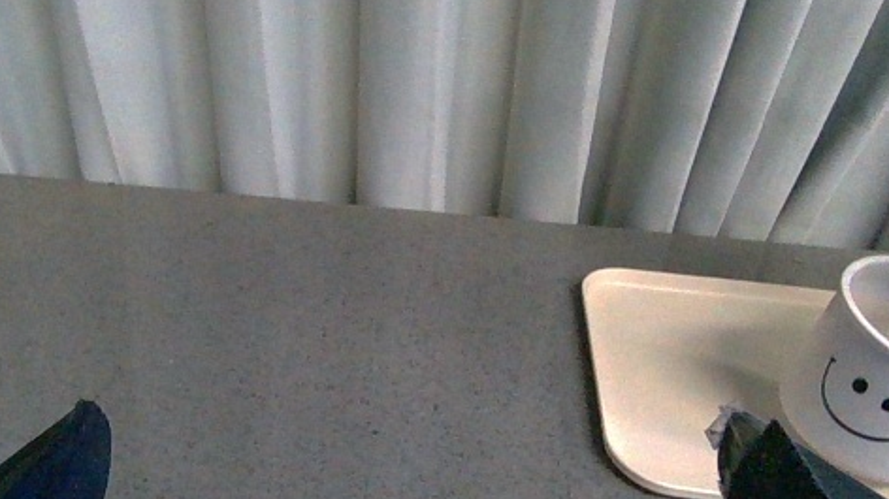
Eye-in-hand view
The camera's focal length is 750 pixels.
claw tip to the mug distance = 365 mm.
